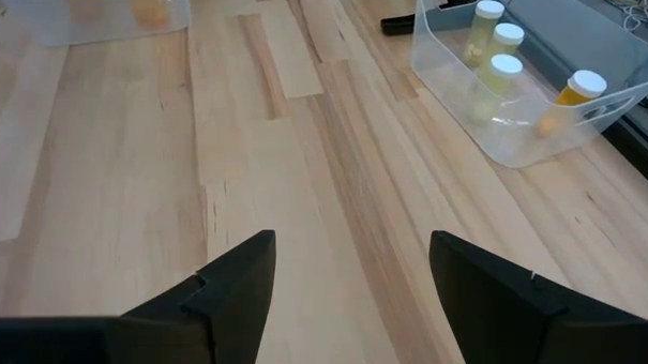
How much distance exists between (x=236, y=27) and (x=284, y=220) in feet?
0.95

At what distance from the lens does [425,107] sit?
0.36 metres

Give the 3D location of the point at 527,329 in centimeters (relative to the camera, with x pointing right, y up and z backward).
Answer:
(3.8, -2.7, -6.3)

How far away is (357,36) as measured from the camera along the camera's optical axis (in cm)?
43.3

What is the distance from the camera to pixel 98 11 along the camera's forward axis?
15.37 inches

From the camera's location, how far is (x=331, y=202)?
0.29 metres

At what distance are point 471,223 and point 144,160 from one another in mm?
288

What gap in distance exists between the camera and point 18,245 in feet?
0.86

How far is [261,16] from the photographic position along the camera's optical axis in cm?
45.6

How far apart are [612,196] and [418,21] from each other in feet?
0.79

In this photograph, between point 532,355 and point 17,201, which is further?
point 17,201

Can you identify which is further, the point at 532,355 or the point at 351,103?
the point at 351,103

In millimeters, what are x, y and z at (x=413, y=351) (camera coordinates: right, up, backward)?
(59, -110, -224)

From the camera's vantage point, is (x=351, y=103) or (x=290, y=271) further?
(x=351, y=103)

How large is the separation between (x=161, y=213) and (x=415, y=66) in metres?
0.30

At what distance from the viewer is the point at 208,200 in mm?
288

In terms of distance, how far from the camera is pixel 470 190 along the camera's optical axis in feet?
0.98
